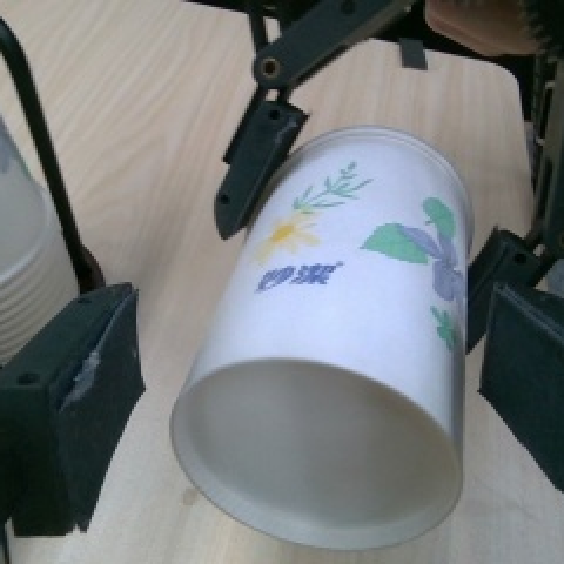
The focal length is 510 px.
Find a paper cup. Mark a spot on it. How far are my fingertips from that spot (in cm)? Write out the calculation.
Where the fingertips would meet: pixel (307, 316), depth ≈ 11.4 cm
Paper cup: pixel (320, 405), depth ≈ 7.1 cm
Ahead = object depth - fingertip depth = 7.1 - 11.4 = -4.3 cm
Right of the fingertips ≈ -0.2 cm
Down from the fingertips ≈ 1.0 cm
Distance = √(ahead² + right² + down²) = √((-4.3)² + (-0.2)² + 1.0²) = 4.4 cm
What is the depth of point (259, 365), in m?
0.069
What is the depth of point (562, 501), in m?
0.206
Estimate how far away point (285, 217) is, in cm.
11.3
